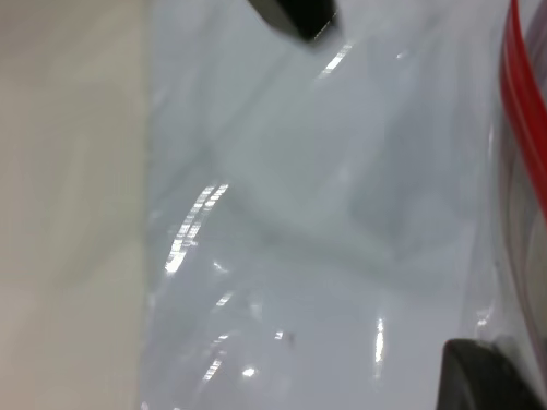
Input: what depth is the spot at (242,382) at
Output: 239 millimeters.
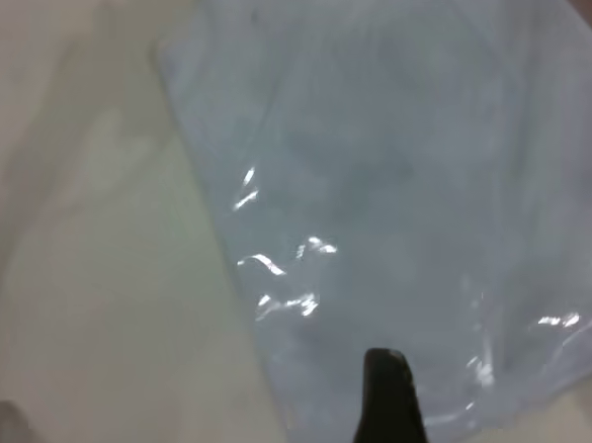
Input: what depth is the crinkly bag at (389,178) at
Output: 291 millimeters.
